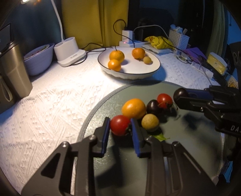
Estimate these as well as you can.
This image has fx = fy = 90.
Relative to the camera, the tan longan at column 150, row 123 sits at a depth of 12 cm.
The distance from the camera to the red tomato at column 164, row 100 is 14 cm.
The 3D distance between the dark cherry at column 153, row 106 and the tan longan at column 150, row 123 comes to 3 cm.
